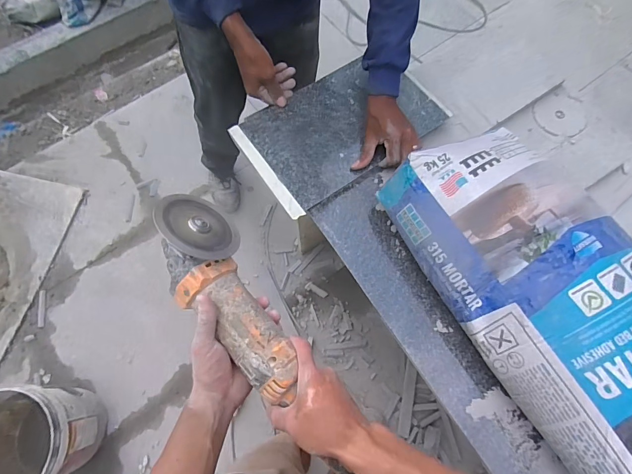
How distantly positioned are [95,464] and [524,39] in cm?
243.0

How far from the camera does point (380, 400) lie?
1.223 m

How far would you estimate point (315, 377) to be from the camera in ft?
1.298

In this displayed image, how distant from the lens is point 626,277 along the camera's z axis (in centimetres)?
46.7

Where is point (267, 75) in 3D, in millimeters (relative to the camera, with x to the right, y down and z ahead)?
(-84, -281, 636)

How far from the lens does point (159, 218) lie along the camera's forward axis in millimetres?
420

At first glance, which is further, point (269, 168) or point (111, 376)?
point (111, 376)

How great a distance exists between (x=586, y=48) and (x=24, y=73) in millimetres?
2525

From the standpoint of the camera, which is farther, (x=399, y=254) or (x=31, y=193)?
(x=31, y=193)

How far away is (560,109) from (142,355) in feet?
4.557

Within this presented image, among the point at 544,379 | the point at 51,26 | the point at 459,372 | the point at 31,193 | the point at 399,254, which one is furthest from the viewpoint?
the point at 51,26

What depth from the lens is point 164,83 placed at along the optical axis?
1603mm

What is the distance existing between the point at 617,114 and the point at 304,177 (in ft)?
5.564

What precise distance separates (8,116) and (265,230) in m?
1.336

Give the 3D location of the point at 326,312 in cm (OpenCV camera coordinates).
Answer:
(3.7, 27.1, 132.6)

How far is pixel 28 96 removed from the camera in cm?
166.5

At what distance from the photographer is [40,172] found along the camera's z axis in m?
1.449

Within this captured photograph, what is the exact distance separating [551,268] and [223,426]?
449 mm

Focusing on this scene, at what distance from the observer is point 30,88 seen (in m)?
1.655

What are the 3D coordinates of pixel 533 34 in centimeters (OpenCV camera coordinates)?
(102.7, -95.9, 174.0)

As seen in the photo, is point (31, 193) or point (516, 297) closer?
point (516, 297)

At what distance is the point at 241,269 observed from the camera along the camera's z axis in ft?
4.481

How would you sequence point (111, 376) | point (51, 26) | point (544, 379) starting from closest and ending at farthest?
1. point (544, 379)
2. point (111, 376)
3. point (51, 26)
